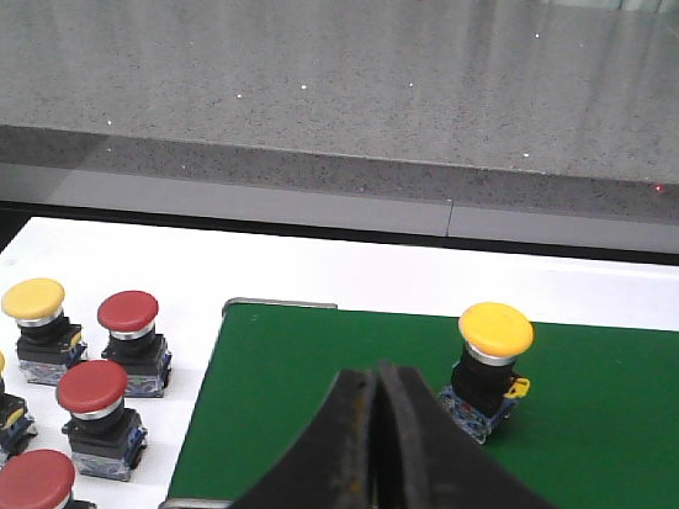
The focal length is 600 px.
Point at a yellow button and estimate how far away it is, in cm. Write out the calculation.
Pixel: (493, 327)
Edges: (467, 310), (526, 349)
Span in the image = √((526 − 467)² + (349 − 310)²) = 71 px
Actual span ≈ 3.6 cm
Distance = focal length × actual span / span in the image = 600 × 3.6 / 71 = 30.4 cm
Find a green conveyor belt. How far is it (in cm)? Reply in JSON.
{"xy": [638, 424], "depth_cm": 36.3}
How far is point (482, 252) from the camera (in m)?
0.61
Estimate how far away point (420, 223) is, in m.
0.60
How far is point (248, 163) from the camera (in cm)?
56.1
